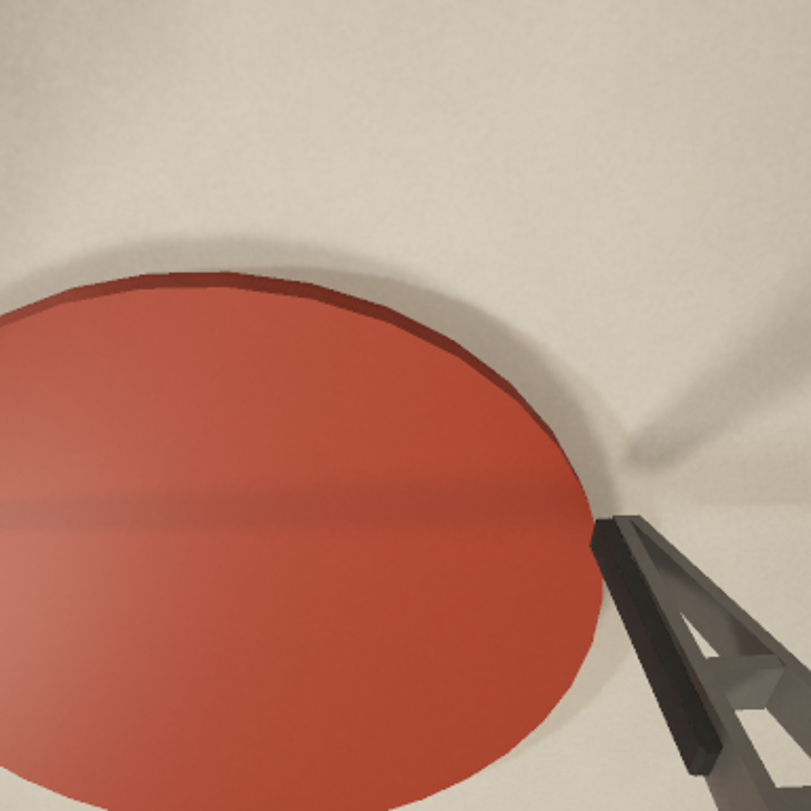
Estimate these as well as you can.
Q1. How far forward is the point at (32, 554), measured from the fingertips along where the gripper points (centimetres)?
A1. about 0.6 centimeters

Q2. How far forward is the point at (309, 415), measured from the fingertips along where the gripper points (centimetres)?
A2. about 0.5 centimeters

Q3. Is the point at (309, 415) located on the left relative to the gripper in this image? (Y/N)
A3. N

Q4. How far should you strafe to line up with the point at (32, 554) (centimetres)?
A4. left 2.5 centimeters

